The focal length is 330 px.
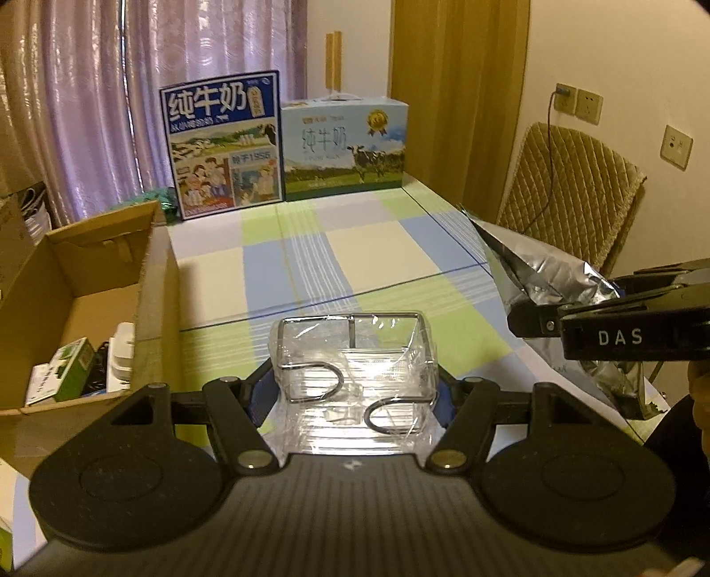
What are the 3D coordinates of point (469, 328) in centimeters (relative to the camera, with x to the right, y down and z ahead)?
(14.9, 5.9, 40.8)

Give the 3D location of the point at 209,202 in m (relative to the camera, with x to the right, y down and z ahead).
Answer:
(-0.291, -0.162, 0.612)

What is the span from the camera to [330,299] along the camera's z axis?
44.9cm

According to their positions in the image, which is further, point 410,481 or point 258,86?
point 258,86

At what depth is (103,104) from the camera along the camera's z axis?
101.7 centimetres

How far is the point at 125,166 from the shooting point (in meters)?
1.237

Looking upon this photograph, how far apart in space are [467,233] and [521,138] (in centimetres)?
63.3

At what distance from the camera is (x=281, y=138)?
0.592 metres

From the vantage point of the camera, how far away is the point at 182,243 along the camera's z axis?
1.804 feet

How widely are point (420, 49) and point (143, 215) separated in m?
0.739

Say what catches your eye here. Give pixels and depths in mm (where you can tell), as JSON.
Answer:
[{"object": "pouch", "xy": [546, 275]}, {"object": "quilted chair", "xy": [573, 195], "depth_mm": 760}, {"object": "checked tablecloth", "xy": [368, 249], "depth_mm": 545}, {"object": "open cardboard box", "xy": [84, 293], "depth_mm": 412}, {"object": "clear plastic-wrapped wire rack", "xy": [355, 355]}]

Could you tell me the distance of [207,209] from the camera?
24.40 inches

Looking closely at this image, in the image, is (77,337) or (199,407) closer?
(199,407)

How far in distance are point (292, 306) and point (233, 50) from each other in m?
1.377

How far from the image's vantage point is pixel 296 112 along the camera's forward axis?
1.869ft

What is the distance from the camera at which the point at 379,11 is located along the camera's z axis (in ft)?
2.093

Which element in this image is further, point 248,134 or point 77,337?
point 248,134

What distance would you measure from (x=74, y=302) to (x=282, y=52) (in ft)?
4.511
